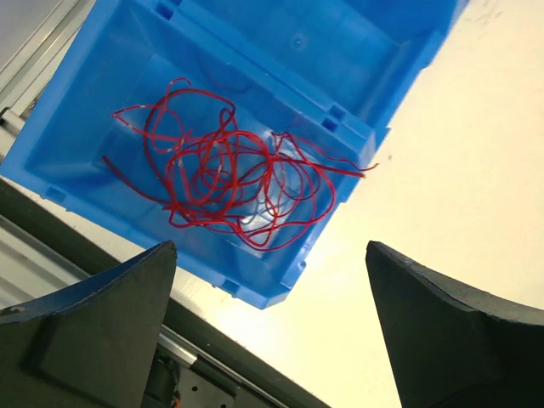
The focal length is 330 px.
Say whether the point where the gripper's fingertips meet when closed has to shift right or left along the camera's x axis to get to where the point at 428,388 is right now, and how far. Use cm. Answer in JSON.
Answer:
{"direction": "right", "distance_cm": 4.5}

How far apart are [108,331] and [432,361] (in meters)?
0.087

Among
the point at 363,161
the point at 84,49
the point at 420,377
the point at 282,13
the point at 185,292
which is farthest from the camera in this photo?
the point at 185,292

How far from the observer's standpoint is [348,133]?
0.248 meters

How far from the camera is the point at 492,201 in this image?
40.2cm

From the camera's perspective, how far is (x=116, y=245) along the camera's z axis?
0.349m

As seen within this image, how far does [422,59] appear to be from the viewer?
306 millimetres

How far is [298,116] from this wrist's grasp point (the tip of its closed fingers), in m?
0.131

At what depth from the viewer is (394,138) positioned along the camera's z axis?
37.1cm

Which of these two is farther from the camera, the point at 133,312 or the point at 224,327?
the point at 224,327

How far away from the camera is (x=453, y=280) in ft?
0.318

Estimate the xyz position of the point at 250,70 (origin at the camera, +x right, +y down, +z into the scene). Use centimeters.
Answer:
(-1.4, -9.7, 23.0)

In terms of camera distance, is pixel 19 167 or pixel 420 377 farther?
pixel 19 167

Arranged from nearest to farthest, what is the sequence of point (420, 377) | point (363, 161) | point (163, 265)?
point (420, 377)
point (163, 265)
point (363, 161)

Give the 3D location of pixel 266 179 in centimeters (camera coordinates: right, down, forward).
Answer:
(-0.5, -3.2, 34.2)

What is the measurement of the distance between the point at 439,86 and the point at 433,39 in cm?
7.7

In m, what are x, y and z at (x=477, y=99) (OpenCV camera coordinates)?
(0.238, -0.129, 0.379)

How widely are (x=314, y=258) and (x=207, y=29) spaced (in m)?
0.253

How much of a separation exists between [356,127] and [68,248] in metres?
0.306

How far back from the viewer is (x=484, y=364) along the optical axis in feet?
0.216

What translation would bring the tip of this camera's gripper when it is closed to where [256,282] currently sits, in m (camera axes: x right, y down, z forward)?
(-0.011, 0.042, 0.129)

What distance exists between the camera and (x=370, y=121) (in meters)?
0.321

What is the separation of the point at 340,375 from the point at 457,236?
0.222 metres

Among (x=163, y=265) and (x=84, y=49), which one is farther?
(x=84, y=49)

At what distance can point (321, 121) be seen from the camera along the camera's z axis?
0.797 feet

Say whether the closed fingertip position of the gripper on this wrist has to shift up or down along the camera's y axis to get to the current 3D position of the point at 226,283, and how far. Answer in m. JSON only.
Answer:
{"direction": "down", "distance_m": 0.037}

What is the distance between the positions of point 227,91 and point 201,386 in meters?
0.313
